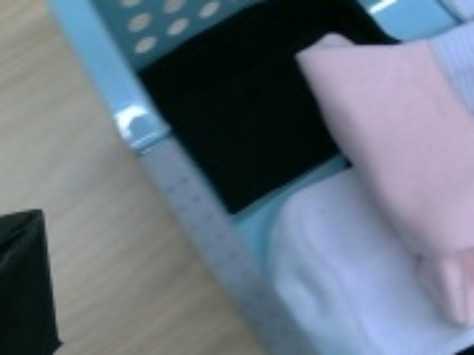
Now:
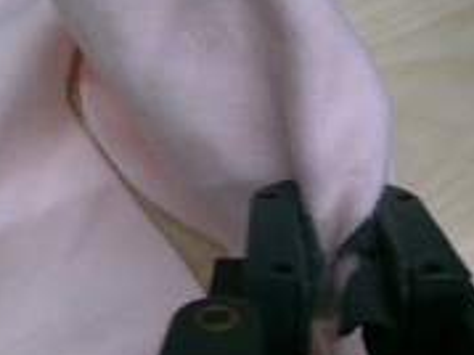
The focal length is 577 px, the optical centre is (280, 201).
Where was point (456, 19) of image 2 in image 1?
[208, 353]
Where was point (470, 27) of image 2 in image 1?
out of view
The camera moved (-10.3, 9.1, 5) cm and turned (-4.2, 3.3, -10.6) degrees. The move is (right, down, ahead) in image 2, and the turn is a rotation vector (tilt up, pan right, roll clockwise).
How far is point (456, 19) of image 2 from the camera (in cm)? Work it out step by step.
Same point in image 1: (208, 353)
Lens distortion: small
Without the rotation = (208, 353) rotated by (4.2, -3.3, 10.6) degrees = (153, 291)
Parallax in x = 153 − 456 = -303 px
Pixels from centre = 153 − 280 = -127 px
Depth = (focal length × move right − pixels from centre × move ahead) / parallax = (577 × (-10.3) − (-127) × 5) / (-303) = (-5943.1 − (-635)) / (-303) = -5308.1 / (-303) = 17.5 cm
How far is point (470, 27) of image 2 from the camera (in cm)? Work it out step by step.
Same point in image 1: out of view, so can't triangulate
Estimated depth ≈ 17.5 cm
